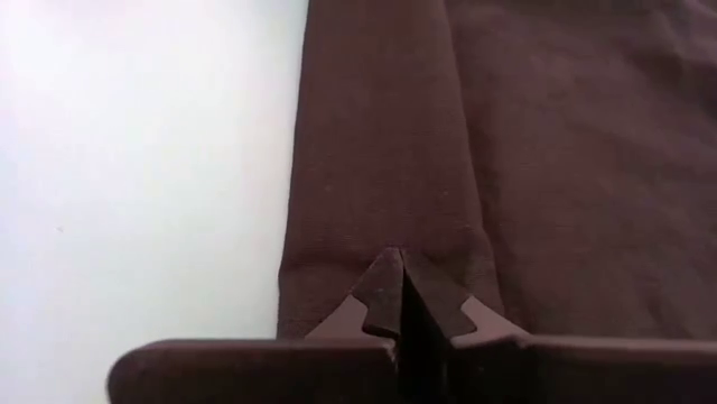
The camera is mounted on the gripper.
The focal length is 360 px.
(1) At what distance from the camera does the narrow doubled strip at x=375, y=134 appear?
Options: 83mm | 45mm | 154mm
Solution: 154mm
(2) Say whether the folded strip at x=449, y=253 is located less than 300mm from the camera that shot this.
Options: No | Yes
Solution: Yes
(3) Which has more distance from the camera: the point at x=185, y=263 or the point at x=635, y=258?
Options: the point at x=185, y=263 | the point at x=635, y=258
Solution: the point at x=635, y=258
(4) Of the point at x=294, y=317 and the point at x=594, y=102, which sits deeper in the scene?
Options: the point at x=594, y=102 | the point at x=294, y=317
Solution: the point at x=594, y=102
(5) distance the narrow doubled strip at x=375, y=134 and the point at x=416, y=72
Options: 25mm | 37mm
Solution: 37mm
(6) Which one's nearer, the point at x=416, y=72 or the point at x=341, y=253?
Options: the point at x=416, y=72 | the point at x=341, y=253
Solution: the point at x=341, y=253
(7) Could you estimate how far the point at x=678, y=301 is from the camera?
Options: 145mm | 79mm
Solution: 145mm
(8) Give the 3D distance separating the folded strip at x=449, y=253 and the point at x=635, y=258.
Options: 45mm | 24mm | 84mm
Solution: 84mm
